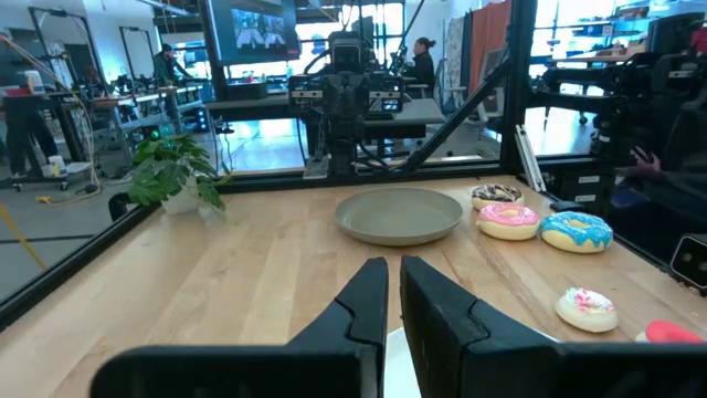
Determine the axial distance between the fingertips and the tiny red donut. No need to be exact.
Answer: 154 mm
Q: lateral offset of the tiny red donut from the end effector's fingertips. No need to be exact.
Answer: 256 mm to the right
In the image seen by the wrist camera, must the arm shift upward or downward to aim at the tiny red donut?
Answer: Down
